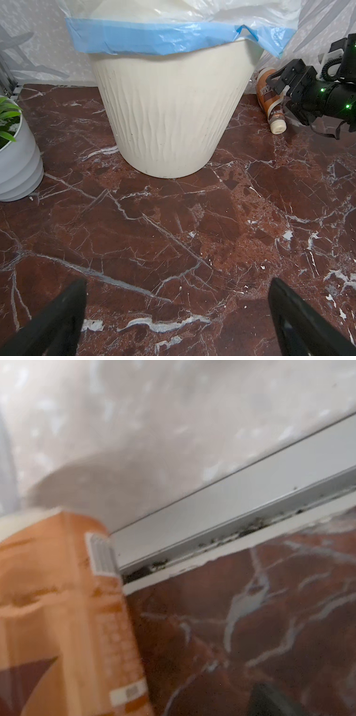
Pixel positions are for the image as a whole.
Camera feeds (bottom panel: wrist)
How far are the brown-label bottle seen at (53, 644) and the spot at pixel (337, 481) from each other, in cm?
About 12.0 cm.
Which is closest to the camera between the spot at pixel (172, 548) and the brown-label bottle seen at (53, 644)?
It looks like the brown-label bottle seen at (53, 644) is nearer.
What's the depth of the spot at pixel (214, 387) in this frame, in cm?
Estimated at 12.3 cm.
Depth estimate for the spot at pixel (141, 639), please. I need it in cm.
13.5 cm, roughly.
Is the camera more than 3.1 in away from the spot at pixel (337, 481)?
yep
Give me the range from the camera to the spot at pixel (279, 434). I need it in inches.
Estimated at 6.0 in.
